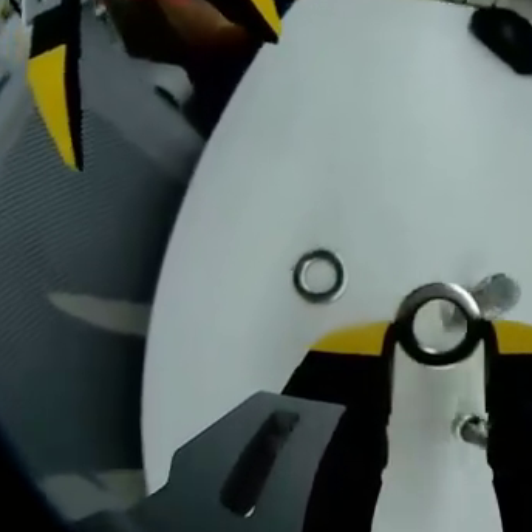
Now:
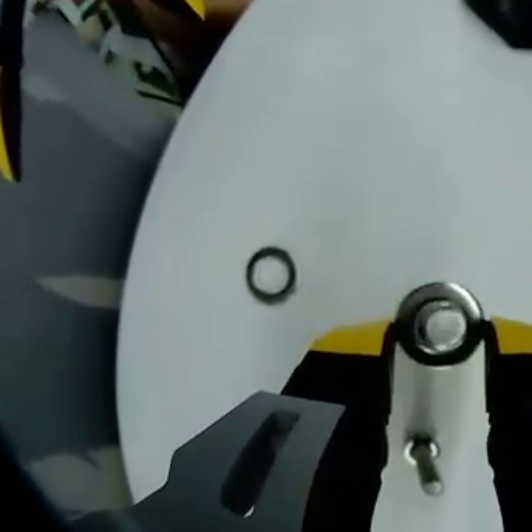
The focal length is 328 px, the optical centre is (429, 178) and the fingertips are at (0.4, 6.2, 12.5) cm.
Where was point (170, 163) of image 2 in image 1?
[205, 173]
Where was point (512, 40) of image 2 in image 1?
[516, 66]
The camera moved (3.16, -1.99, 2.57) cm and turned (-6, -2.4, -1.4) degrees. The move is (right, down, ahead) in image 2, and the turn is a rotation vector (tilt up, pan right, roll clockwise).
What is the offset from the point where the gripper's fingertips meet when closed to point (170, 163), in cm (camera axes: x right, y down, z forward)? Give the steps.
Same point in image 1: (205, 173)
Lens distortion: too large to triangulate
Estimated depth ≈ 19.8 cm
Right of the camera ≈ -20.2 cm
Down from the camera ≈ -1.2 cm
Offset = (right, down, depth) - fingertips = (-20.2, -1.2, 19.8) - (0.4, 6.2, 12.5) = (-20.6, -7.4, 7.3) cm
Between the fingers? no
